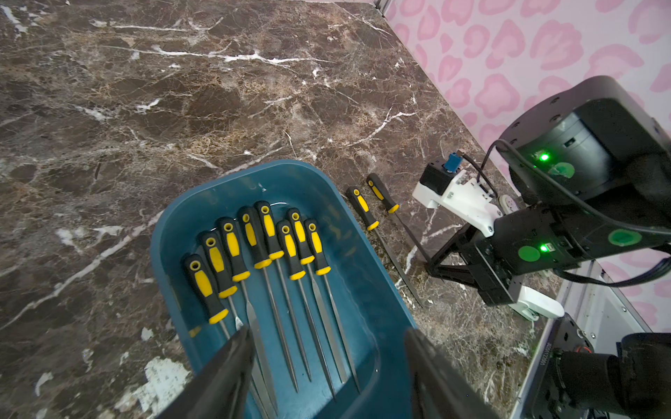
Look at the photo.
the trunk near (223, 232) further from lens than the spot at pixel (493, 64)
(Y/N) I'd need a view that shows the trunk, and this one doesn't.
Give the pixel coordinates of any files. (268, 232)
